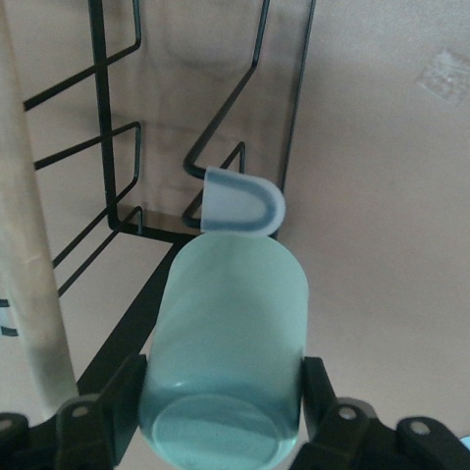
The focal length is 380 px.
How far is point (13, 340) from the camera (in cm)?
41.5
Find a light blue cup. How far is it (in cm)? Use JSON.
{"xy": [221, 406], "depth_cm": 12.0}
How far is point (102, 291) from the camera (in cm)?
35.0
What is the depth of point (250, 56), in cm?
22.9
